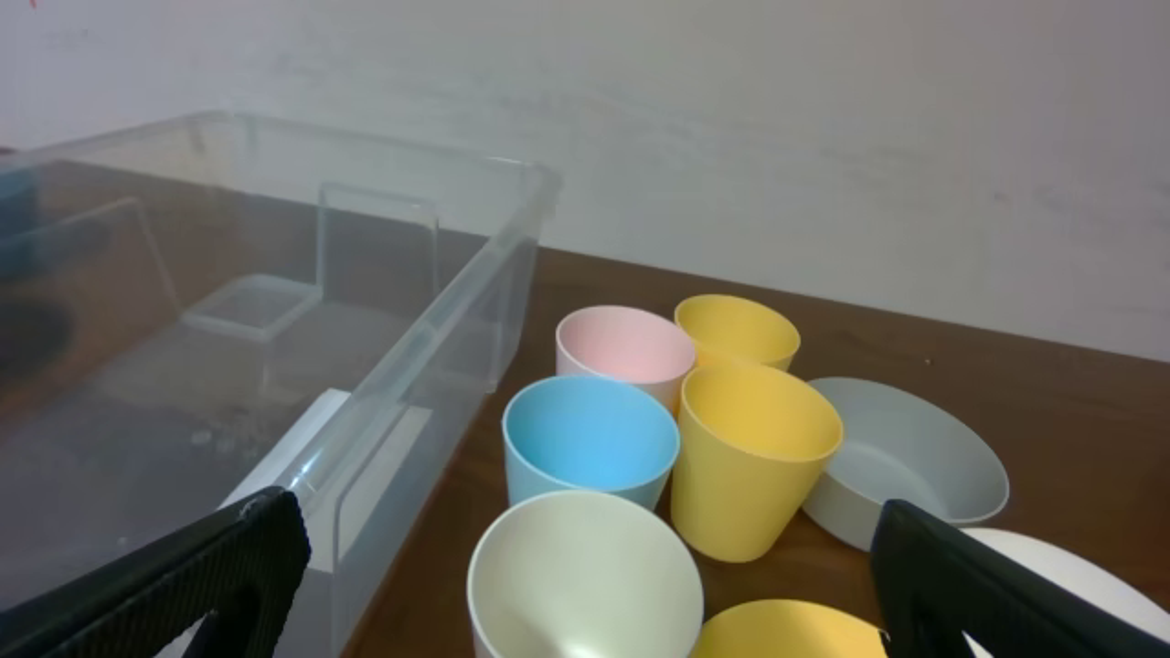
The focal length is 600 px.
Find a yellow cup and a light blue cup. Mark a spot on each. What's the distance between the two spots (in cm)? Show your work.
Yellow cup: pixel (757, 419), depth ≈ 32.2 cm
Light blue cup: pixel (591, 430), depth ≈ 29.6 cm
Gap across the image ≈ 9.1 cm
Depth gap = 32.2 - 29.6 = 2.6 cm
Straight-line distance = sqrt(gap across the image^2 + depth gap^2) = sqrt(9.1^2 + 2.6^2) = 9.5 cm
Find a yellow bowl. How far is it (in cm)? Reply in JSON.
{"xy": [777, 629], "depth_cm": 23.1}
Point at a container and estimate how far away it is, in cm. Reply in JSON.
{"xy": [278, 282], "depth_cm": 48.1}
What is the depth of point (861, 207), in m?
0.551
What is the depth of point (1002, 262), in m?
0.551
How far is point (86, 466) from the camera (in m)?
0.303
